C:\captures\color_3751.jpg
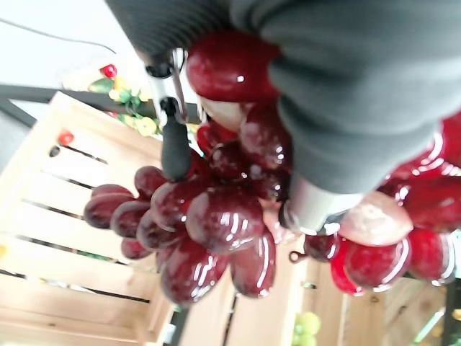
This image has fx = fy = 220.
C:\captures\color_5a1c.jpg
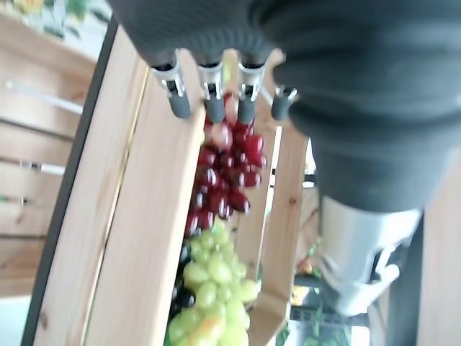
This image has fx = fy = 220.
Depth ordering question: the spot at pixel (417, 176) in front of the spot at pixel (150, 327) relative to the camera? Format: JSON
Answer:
{"result": true}
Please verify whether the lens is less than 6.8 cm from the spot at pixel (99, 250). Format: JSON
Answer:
{"result": false}
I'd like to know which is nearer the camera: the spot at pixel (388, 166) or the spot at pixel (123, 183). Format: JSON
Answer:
{"result": "spot at pixel (388, 166)"}
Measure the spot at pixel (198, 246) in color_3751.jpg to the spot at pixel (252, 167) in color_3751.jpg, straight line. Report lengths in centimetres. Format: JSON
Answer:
{"result_cm": 3.7}
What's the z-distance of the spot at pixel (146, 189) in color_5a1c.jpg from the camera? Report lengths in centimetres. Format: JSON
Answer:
{"result_cm": 15.1}
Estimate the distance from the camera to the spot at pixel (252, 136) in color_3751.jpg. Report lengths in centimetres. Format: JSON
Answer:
{"result_cm": 7.2}
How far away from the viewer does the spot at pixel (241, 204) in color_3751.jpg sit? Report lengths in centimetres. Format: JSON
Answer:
{"result_cm": 7.5}
